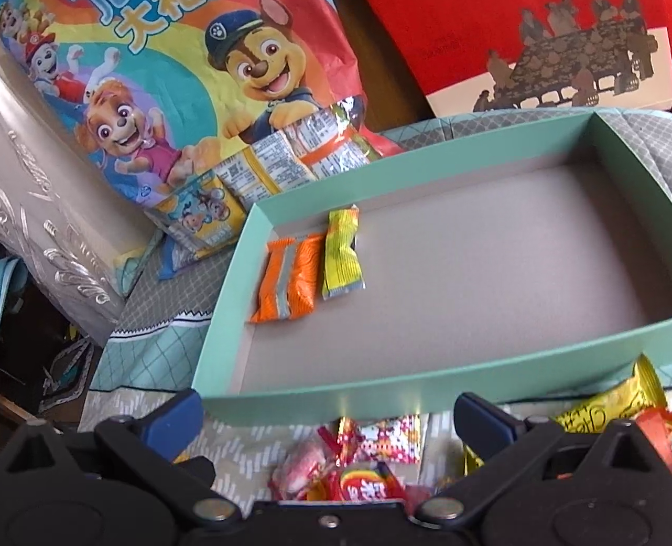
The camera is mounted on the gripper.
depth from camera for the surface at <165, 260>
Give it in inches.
21.7 in
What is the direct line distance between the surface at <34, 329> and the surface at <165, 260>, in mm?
812 mm
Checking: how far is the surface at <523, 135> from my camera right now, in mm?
333 mm
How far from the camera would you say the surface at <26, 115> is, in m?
0.437 m
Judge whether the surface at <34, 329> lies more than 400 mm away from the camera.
yep
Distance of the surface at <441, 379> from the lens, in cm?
20.9 cm
